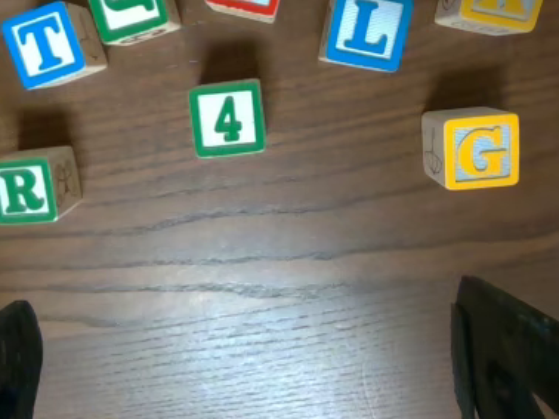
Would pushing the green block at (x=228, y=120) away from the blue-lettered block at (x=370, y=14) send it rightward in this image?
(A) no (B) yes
A

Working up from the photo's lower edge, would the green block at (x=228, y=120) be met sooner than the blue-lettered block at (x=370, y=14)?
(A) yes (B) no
A

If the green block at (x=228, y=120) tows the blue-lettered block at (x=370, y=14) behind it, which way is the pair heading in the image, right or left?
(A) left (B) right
A

